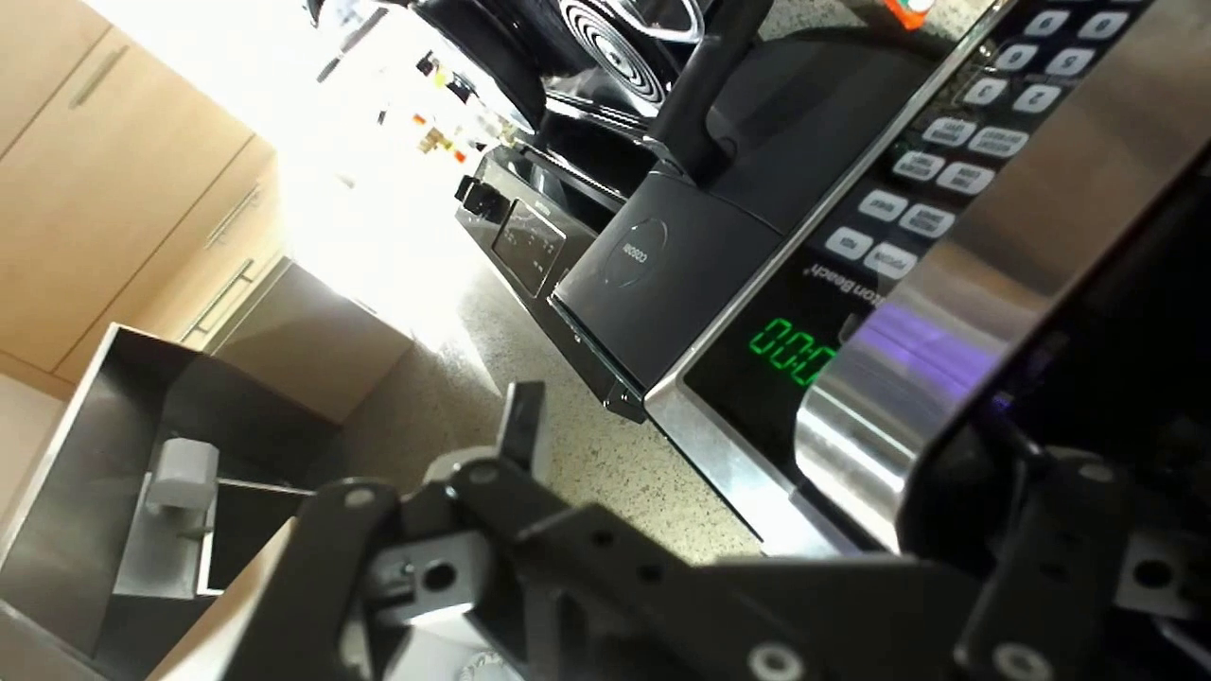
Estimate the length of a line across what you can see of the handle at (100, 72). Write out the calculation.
Actual size ≈ 23.6 cm
Edge pixels: (71, 109), (123, 45)
Apparent size = sqrt((123 - 71)^2 + (109 - 45)^2) = 82 px
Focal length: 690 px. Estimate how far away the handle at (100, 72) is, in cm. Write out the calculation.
Distance from the camera = focal length * actual size / apparent size = 690 * 23.6 / 82 = 198.6 cm
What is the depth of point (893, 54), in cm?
45.5
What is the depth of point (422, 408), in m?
1.186
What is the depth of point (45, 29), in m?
1.927
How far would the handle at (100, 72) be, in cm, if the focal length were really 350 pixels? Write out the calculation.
Distance from the camera = focal length * actual size / apparent size = 350 * 23.6 / 82 = 100.7 cm
